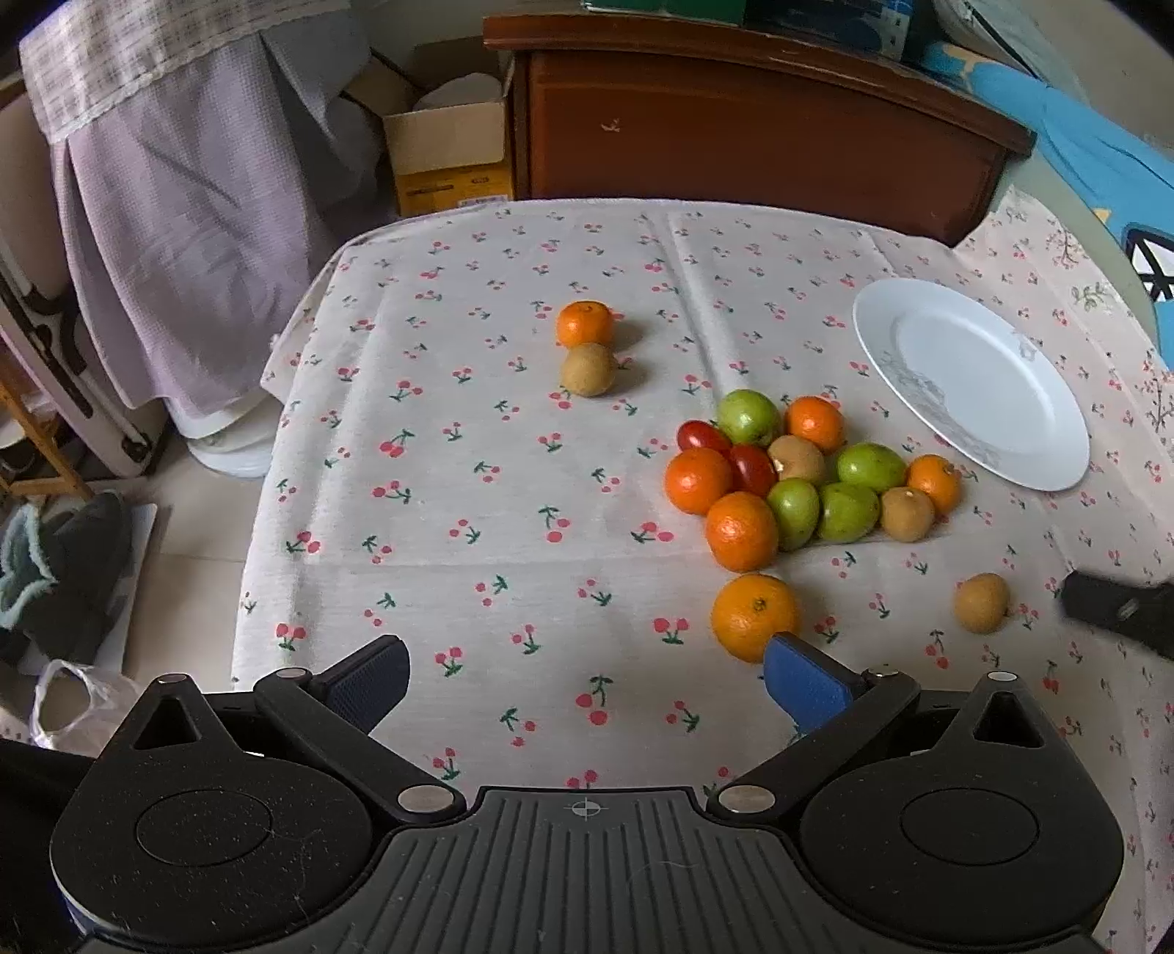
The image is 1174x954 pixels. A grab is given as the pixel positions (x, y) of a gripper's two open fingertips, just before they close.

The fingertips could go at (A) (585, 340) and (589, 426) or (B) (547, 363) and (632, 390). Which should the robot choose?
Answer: B

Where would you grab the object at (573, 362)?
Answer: [[522, 372], [652, 386]]

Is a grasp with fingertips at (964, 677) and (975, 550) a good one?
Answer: Yes

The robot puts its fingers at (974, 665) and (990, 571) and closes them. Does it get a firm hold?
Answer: Yes

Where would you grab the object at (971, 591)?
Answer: [[948, 568], [998, 652]]

